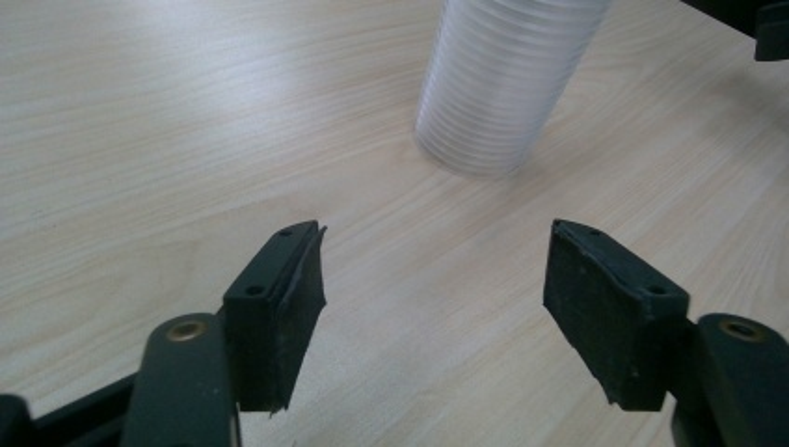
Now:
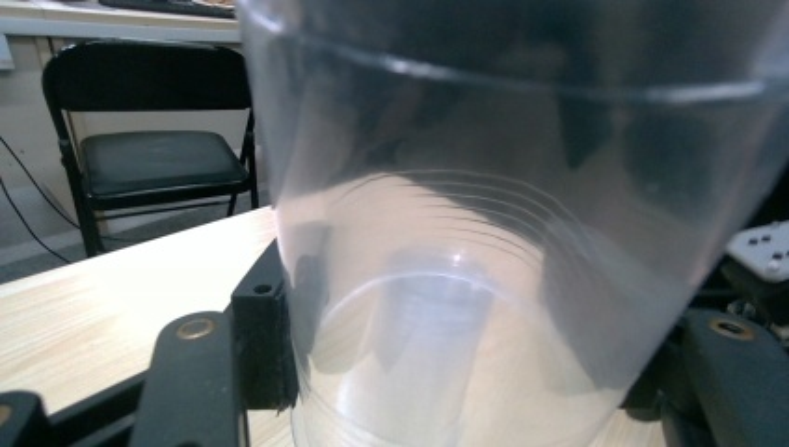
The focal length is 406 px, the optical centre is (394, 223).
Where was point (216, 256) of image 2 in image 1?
out of view
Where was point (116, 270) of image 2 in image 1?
out of view
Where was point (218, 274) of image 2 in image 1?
out of view
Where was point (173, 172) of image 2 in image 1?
out of view
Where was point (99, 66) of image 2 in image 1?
out of view
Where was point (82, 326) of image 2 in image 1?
out of view
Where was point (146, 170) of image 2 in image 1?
out of view
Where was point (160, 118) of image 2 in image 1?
out of view
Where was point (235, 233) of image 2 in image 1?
out of view
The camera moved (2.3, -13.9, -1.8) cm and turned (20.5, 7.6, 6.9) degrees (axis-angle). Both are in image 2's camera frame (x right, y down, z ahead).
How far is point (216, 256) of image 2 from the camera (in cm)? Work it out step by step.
Same point in image 1: out of view, so can't triangulate
Depth: about 44.7 cm
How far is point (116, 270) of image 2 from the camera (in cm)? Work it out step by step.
Same point in image 1: out of view, so can't triangulate
Depth: about 40.0 cm
